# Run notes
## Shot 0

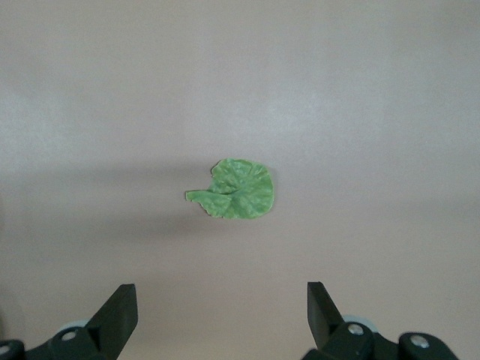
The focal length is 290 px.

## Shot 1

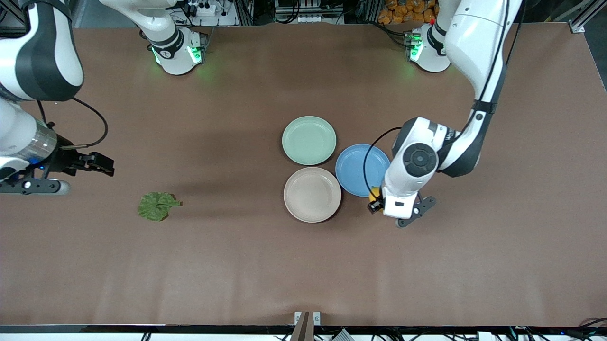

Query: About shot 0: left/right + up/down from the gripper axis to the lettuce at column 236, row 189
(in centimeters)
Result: Right: 0.5 centimeters, up: 0.8 centimeters
